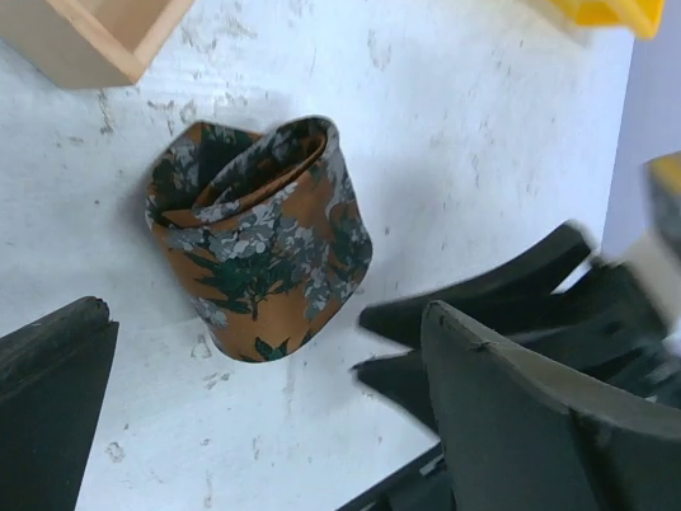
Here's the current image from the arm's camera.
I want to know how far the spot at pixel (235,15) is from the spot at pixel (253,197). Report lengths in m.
0.098 m.
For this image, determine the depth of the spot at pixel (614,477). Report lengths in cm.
6.5 cm.
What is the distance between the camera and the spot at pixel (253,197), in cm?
20.1 cm.
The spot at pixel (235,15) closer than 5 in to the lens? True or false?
False.
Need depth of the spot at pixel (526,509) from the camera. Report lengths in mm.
87 mm.
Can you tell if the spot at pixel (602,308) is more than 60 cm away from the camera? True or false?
False.
